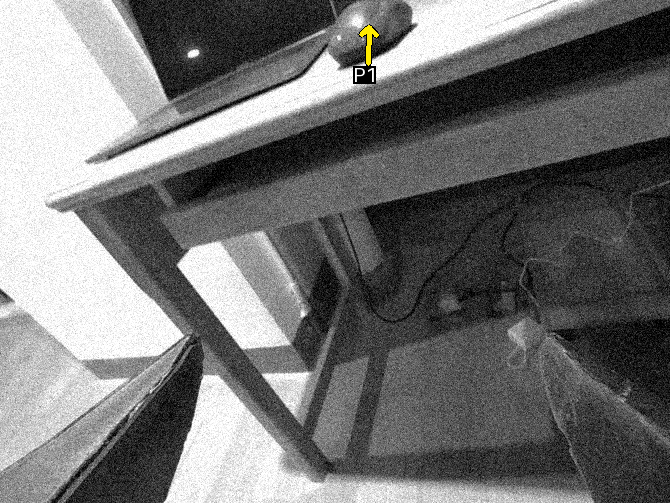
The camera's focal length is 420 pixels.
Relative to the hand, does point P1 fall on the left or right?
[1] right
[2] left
1

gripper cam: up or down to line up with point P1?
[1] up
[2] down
1

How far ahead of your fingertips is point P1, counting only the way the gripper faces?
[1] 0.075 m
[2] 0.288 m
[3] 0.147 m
2

